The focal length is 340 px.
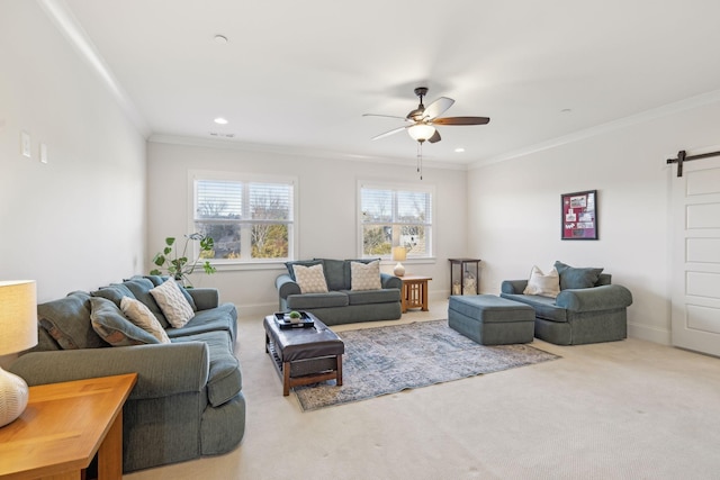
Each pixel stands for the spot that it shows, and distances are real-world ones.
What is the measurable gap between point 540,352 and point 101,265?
442cm

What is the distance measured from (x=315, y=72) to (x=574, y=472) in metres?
3.42

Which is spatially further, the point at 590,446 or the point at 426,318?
the point at 426,318

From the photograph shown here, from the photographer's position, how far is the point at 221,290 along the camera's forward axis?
210 inches

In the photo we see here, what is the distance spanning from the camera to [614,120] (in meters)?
4.39

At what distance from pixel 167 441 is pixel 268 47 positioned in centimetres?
278

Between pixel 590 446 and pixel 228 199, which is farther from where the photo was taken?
pixel 228 199

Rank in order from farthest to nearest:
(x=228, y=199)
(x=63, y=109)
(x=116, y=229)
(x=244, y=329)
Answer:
(x=228, y=199), (x=244, y=329), (x=116, y=229), (x=63, y=109)

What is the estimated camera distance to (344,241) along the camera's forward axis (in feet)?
20.1

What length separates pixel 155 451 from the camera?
1.86 metres

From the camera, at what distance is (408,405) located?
2.53 meters

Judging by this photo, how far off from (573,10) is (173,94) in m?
3.63

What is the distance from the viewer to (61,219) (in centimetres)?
239

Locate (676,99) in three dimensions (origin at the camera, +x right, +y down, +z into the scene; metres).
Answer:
(3.45, -1.53, 3.73)

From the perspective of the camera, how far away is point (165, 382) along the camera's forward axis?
179 cm

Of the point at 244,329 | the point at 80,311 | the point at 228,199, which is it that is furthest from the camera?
the point at 228,199

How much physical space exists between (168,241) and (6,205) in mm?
2975

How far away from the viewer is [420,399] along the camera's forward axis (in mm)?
2619

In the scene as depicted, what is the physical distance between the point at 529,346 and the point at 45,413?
4053mm

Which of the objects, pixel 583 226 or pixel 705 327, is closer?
pixel 705 327

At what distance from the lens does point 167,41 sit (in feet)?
8.63

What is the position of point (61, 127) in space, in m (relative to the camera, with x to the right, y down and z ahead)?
(-2.08, -0.78, 2.39)

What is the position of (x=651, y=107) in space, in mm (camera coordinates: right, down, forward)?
(3370, -1532, 3957)
